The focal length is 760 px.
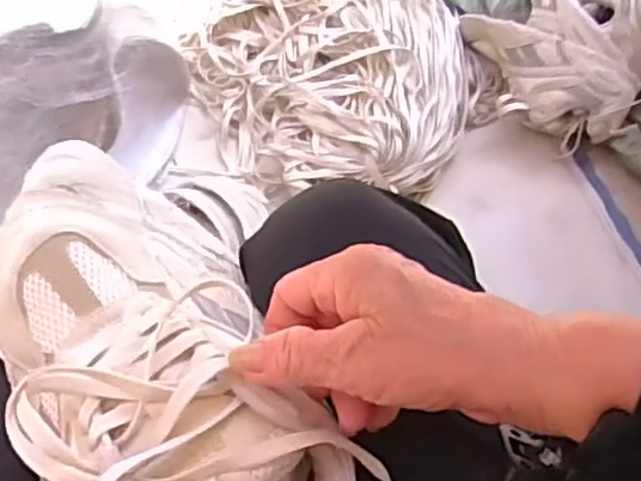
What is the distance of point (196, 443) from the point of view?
1.022ft

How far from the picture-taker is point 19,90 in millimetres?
677

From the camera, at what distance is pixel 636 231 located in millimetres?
930

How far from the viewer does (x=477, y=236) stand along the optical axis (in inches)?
35.10

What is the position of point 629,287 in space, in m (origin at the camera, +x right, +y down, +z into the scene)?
(0.350, 0.054, 0.884)

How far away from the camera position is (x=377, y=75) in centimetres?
86.0

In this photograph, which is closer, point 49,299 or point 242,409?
point 242,409

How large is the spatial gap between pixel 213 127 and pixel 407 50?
24.8cm

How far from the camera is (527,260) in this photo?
88.3 centimetres

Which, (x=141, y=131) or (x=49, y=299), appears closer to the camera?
(x=49, y=299)

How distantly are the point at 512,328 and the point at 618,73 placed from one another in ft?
2.276

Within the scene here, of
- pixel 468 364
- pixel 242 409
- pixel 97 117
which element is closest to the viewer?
pixel 468 364

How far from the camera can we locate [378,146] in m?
0.818

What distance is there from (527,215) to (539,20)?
0.222 meters

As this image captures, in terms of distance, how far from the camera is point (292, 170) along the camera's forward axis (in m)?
0.845

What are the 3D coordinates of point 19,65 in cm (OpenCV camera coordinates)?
(-27.2, -15.8, 66.6)

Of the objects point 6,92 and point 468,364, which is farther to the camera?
point 6,92

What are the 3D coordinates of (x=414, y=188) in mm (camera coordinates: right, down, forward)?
(106, -60, 875)

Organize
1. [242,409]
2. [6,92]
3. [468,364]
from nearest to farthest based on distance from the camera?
1. [468,364]
2. [242,409]
3. [6,92]

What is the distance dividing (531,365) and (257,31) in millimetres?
755

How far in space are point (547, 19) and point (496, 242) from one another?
256 millimetres

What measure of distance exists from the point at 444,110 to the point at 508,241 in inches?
6.64

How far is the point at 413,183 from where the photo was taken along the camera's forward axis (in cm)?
86.1
